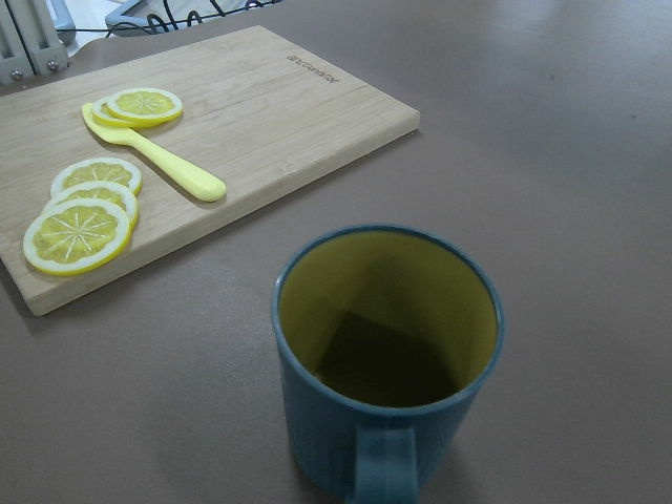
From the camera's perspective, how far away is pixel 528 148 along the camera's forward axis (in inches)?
16.73

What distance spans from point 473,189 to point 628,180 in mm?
134

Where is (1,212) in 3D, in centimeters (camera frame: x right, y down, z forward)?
(-21.5, -2.7, 31.2)

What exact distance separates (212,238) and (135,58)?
286 mm

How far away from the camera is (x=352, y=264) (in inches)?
8.20

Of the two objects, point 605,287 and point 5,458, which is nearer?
point 5,458

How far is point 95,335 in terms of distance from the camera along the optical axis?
27.0cm

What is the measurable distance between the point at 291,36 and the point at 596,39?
379 millimetres

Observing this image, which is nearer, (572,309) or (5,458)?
(5,458)

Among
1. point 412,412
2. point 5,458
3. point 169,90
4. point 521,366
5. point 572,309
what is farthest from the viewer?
point 169,90

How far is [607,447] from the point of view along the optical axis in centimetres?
23.8

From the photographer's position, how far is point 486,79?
0.514m

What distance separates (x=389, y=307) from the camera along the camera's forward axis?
0.744 ft

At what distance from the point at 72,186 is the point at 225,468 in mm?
217

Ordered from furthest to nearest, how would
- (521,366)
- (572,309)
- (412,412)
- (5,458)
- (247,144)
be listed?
(247,144) > (572,309) > (521,366) > (5,458) > (412,412)

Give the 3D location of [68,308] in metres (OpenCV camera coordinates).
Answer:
(-0.155, 0.031, 0.282)

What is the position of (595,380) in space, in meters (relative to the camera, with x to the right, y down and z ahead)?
(0.141, 0.068, 0.265)

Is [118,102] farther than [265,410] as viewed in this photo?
Yes

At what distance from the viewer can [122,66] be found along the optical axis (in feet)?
1.507

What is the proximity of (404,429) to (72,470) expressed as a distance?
16.2cm

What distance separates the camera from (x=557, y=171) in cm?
40.3

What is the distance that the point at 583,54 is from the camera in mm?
574

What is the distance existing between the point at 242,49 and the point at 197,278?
29.7cm
